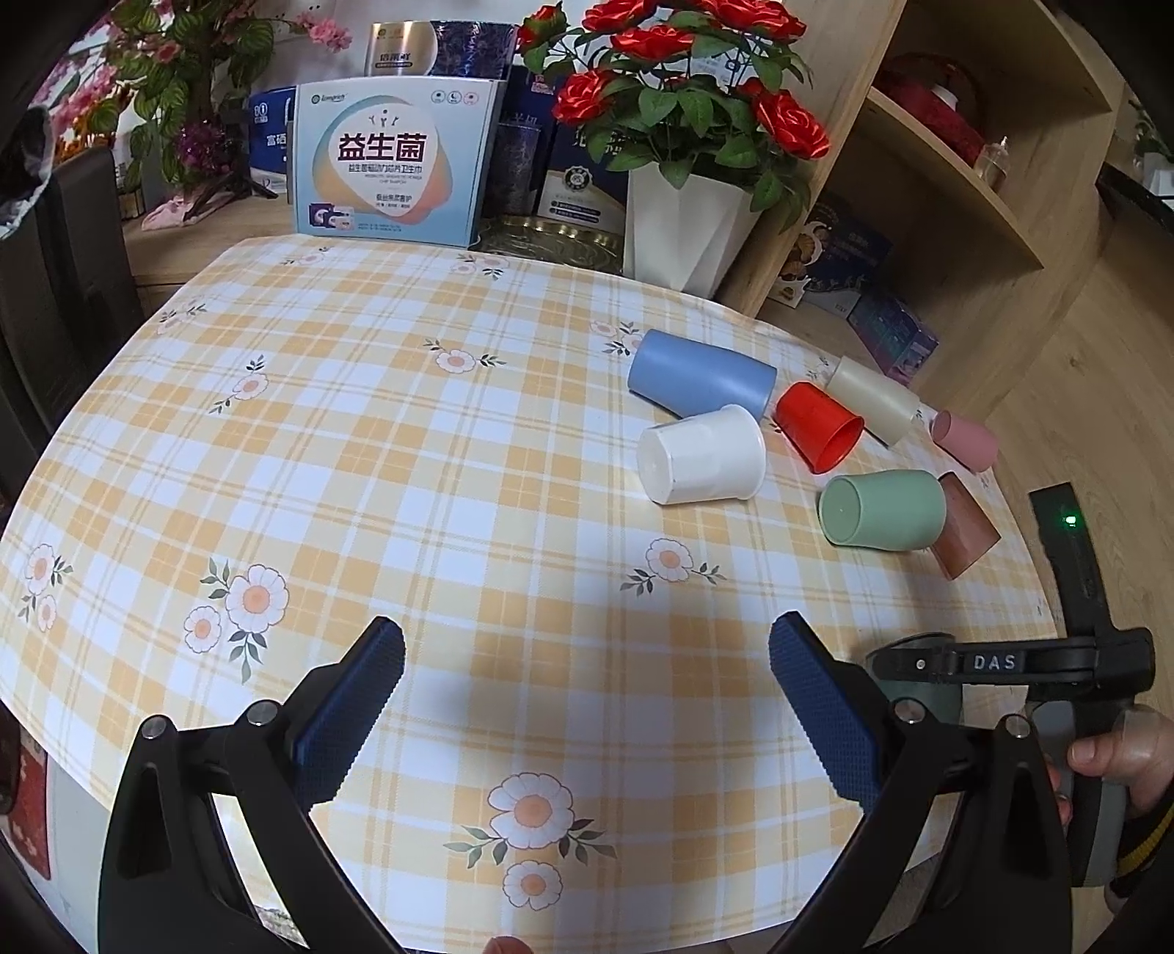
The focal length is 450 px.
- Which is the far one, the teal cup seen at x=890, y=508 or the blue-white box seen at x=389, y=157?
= blue-white box
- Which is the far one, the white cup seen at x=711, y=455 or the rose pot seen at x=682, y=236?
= rose pot
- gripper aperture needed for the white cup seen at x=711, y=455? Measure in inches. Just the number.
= 2.2
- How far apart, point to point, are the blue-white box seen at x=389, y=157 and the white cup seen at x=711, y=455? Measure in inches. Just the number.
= 20.9
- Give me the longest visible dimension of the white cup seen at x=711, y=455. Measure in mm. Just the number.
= 85
